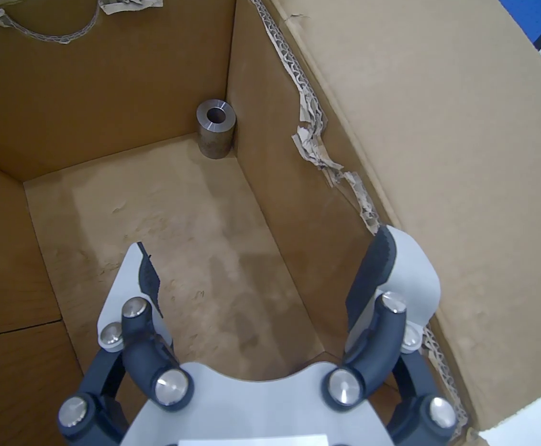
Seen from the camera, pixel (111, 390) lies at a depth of 2.9 inches.
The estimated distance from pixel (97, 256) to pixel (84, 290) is 1.3 inches.
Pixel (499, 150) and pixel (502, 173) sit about 0.6 inches from each other.
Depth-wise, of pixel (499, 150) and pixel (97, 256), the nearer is pixel (499, 150).
